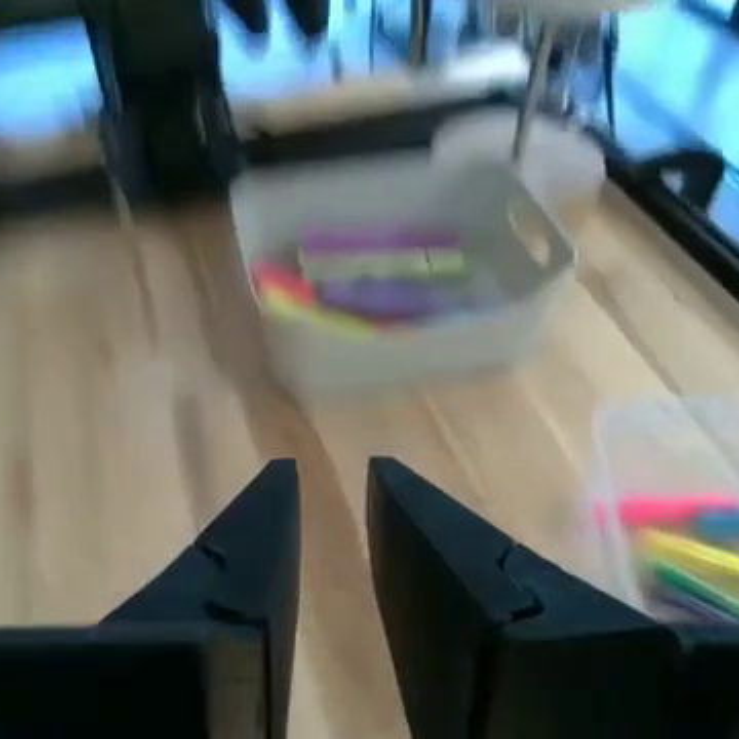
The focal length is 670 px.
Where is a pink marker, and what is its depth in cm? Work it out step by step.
Pixel: (647, 510)
Edges: (618, 510), (733, 510)
Size in the image = 733 - 618 = 115 px
Physical size: about 5.8 cm
Depth = focal length * physical size / size in the image = 670 * 5.8 / 115 = 33.8 cm
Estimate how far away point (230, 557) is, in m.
0.070
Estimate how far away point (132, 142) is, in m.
0.563
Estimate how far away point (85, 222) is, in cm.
58.1
